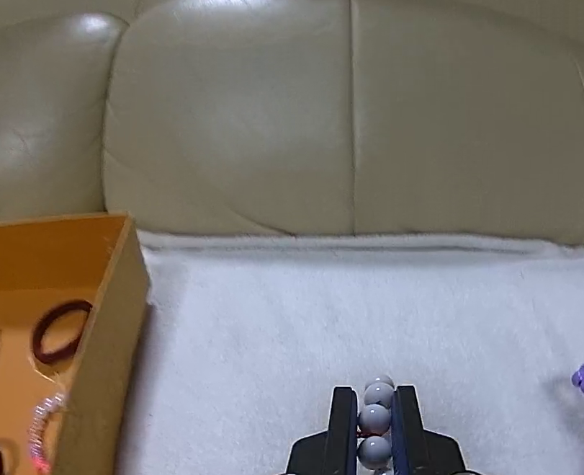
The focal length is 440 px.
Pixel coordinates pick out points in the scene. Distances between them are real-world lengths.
I'd like to know the distance between point x=236, y=53 and point x=150, y=56. -> About 9.5 centimeters, straight-line.
Looking at this photo, what's the depth of point x=236, y=53? -> Maybe 39.0 centimeters.
Find the distance between point x=161, y=246 and point x=515, y=381. -> Estimated: 30.4 centimeters.
Distance of point x=425, y=76 from the lens? -> Maybe 37.9 centimeters.
For this image, determine the depth of point x=262, y=101. -> The depth is 37.9 centimeters.
Let me know the depth of point x=150, y=56. -> It's roughly 40.9 centimeters from the lens.
If you measured straight from point x=425, y=76 to point x=262, y=101 with a ruler, what would you get? -> It's about 15.1 centimeters.
How far away does point x=161, y=246 sit from the point where this was shot? -> Roughly 38.1 centimeters from the viewpoint.
